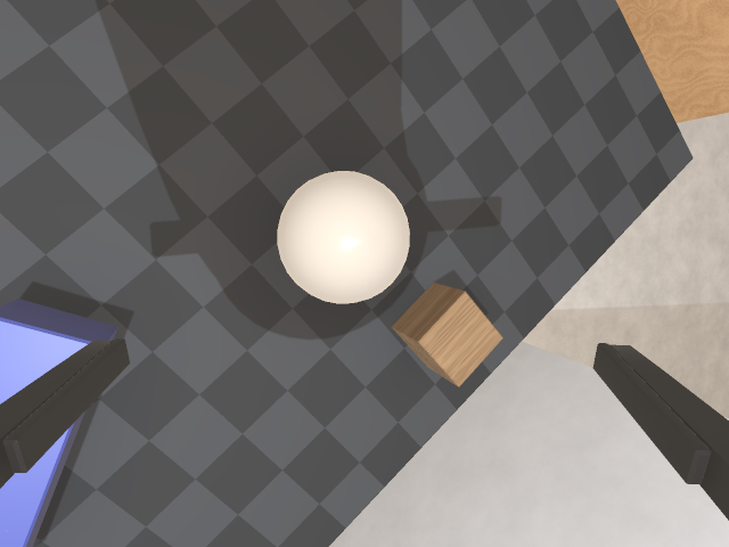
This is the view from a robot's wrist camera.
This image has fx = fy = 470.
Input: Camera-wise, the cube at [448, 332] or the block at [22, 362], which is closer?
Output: block
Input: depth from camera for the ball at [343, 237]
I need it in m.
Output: 0.173
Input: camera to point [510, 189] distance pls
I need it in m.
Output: 0.261
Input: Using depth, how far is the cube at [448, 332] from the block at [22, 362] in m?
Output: 0.168
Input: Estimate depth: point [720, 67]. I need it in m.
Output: 0.325
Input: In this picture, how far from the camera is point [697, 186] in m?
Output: 1.313
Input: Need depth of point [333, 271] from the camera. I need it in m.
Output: 0.177
